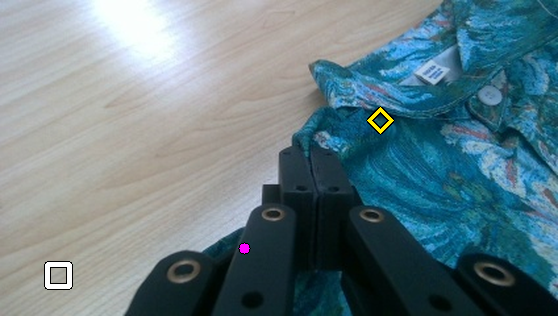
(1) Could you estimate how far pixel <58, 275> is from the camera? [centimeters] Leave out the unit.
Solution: 12.9
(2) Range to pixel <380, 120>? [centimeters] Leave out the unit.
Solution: 14.8
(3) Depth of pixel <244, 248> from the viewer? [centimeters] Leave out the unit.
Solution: 6.1
